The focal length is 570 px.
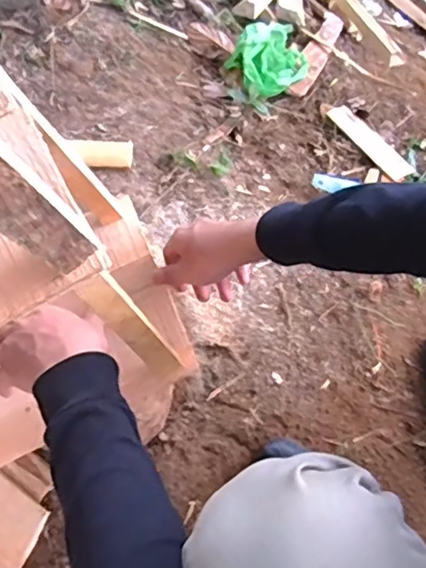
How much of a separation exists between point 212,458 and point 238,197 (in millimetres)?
388

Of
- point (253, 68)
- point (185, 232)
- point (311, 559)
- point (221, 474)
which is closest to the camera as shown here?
point (311, 559)

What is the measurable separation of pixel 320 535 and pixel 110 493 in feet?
0.54

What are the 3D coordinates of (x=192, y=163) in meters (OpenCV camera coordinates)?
(-0.029, -0.192, 0.894)

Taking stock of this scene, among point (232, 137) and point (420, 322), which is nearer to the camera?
point (420, 322)

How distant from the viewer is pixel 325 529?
26.8 centimetres

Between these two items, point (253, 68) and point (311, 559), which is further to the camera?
point (253, 68)

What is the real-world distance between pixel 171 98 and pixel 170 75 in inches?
2.16

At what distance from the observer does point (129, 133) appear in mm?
918

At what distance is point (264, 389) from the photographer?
2.482ft

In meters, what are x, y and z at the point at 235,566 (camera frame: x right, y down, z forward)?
(0.012, 0.126, 0.272)

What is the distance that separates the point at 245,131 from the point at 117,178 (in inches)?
10.16

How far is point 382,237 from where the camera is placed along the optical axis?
0.41 meters

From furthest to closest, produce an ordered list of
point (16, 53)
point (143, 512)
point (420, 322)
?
point (16, 53) → point (420, 322) → point (143, 512)

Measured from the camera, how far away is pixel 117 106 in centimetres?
94.1

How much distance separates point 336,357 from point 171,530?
1.442 feet

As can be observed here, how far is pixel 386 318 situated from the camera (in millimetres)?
823

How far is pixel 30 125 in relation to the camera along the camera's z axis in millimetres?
322

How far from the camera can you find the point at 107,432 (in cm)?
42.5

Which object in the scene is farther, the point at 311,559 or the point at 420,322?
the point at 420,322

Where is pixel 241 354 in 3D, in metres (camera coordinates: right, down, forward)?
(0.042, 0.092, 0.770)

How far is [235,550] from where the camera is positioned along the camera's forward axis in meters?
0.28

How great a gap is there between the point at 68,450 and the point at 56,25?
2.554 ft
